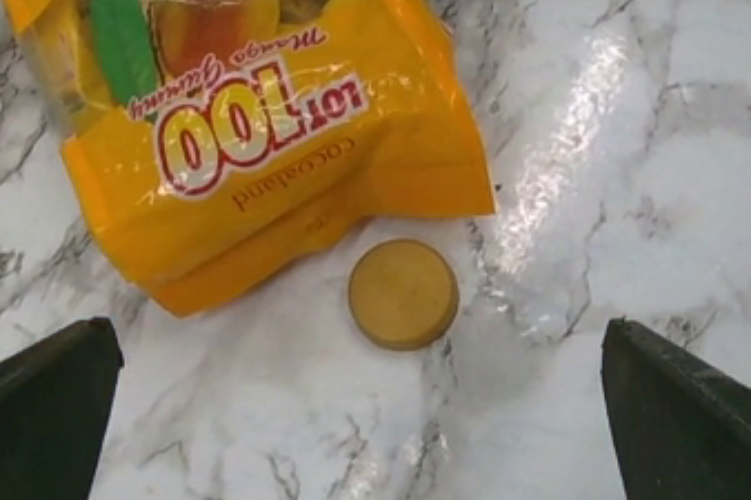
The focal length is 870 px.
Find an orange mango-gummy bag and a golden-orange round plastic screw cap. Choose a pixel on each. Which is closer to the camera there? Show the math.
Orange mango-gummy bag: at (241, 56), depth ≈ 27.9 cm
Golden-orange round plastic screw cap: at (403, 298), depth ≈ 31.4 cm
Depths: 27.9 < 31.4
Closer: orange mango-gummy bag
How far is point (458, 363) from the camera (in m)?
0.32
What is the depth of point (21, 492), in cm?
11.4
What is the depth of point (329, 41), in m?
0.28
